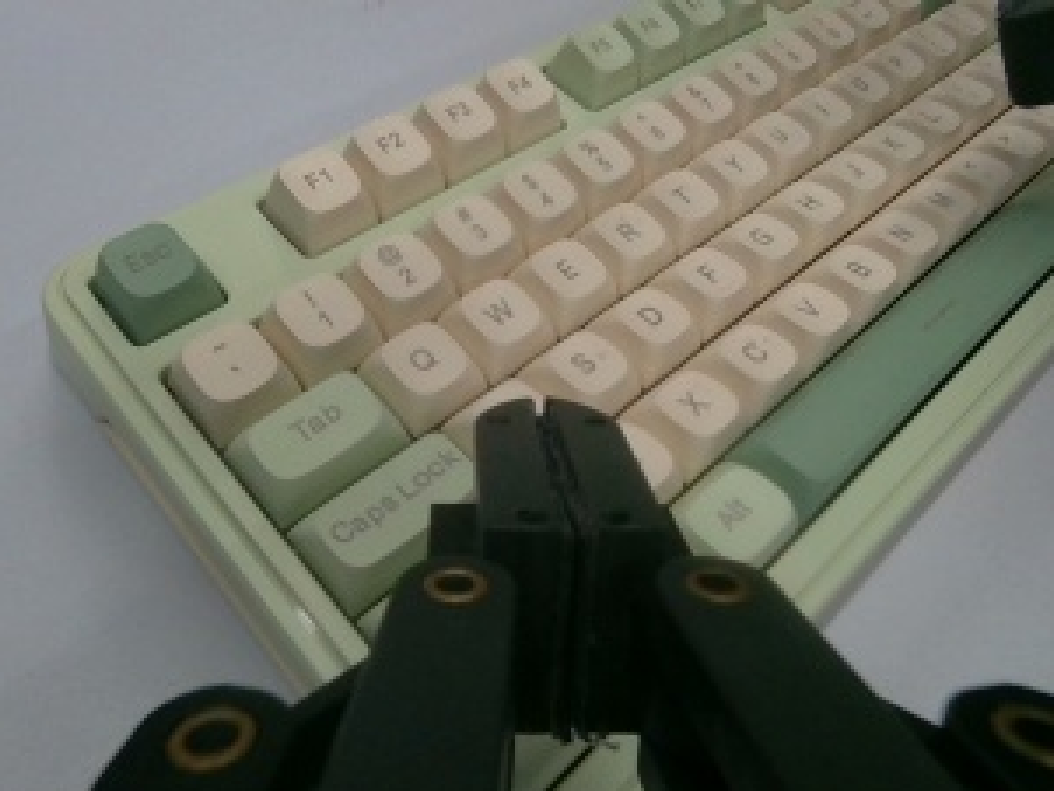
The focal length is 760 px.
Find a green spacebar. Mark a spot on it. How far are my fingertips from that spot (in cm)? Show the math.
Where the fingertips would meet: at (524, 471), depth ~ 11.4 cm
Green spacebar: at (831, 425), depth ~ 14.1 cm
Ahead = object depth - fingertip depth = 14.1 - 11.4 = 2.7 cm
Right of the fingertips ~ 6.0 cm
Down from the fingertips ~ -0.7 cm
Straight-line distance = sqrt(ahead**2 + right**2 + down**2) = sqrt(2.7**2 + 6.0**2 + (-0.7)**2) = 6.6 cm
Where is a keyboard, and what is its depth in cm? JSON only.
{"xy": [730, 225], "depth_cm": 17.5}
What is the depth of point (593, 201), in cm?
16.9
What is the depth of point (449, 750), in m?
0.051
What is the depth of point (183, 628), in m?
0.140
